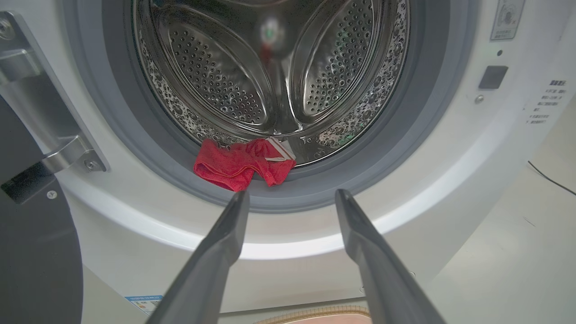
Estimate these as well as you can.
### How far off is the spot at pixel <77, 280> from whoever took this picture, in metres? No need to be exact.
0.20

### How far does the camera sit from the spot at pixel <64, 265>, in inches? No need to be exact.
7

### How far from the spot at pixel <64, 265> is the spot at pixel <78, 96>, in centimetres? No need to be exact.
15

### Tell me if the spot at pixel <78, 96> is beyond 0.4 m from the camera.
No.

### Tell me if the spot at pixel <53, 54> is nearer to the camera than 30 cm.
Yes.

